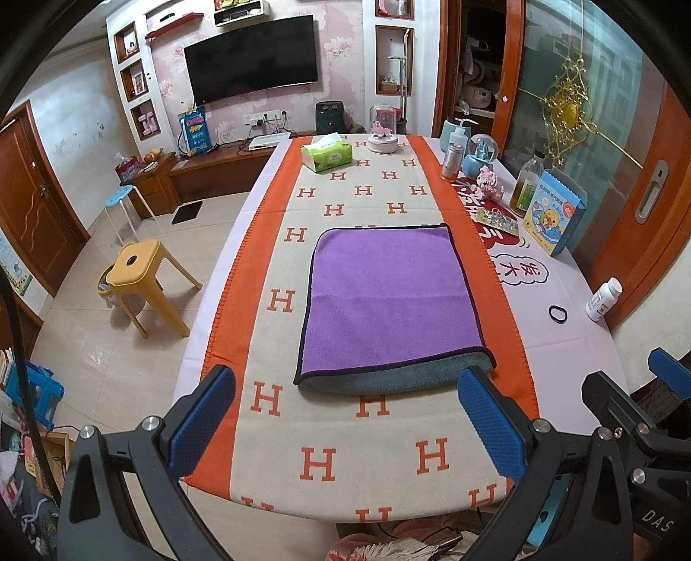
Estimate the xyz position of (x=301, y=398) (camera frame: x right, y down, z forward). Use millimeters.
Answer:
(-60, 150, 352)

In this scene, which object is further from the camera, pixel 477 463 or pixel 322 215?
pixel 322 215

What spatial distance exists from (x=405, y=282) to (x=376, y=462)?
302mm

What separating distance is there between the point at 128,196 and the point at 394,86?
8.456 ft

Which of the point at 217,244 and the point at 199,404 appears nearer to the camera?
the point at 199,404

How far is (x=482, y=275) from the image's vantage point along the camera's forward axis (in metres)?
0.476

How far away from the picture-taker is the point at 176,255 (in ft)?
5.458

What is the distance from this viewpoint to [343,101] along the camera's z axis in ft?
5.903

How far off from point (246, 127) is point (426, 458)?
8.413 feet

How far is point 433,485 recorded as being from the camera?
265 mm

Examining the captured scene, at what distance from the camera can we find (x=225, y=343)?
40.6 cm

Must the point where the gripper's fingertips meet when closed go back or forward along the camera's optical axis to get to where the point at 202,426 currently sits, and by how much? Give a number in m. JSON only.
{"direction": "back", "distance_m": 0.054}

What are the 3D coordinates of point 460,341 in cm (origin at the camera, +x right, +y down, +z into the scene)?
(18.5, 7.8, 39.0)

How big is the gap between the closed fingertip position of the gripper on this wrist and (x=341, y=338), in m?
0.278

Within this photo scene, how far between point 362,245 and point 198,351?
0.369 m

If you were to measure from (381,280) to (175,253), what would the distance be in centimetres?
180.5

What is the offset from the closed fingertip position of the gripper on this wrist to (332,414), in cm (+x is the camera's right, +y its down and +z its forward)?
(-1.6, 13.3, 20.6)

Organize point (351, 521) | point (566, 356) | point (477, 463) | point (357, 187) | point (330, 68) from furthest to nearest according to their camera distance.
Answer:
point (330, 68) > point (357, 187) > point (566, 356) > point (477, 463) > point (351, 521)

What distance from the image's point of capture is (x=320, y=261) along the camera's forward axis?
19.81 inches

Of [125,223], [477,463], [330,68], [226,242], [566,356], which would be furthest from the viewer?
[125,223]

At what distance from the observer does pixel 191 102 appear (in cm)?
162.7

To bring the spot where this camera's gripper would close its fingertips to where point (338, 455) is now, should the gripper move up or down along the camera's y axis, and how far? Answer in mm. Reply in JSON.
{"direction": "down", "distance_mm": 178}

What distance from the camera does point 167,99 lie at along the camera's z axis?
1.526m

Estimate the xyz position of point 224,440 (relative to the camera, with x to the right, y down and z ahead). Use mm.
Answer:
(-171, 211, 308)

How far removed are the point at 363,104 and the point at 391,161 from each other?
1.537 meters

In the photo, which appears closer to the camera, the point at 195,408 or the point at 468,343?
the point at 195,408

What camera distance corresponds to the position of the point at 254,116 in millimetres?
1865
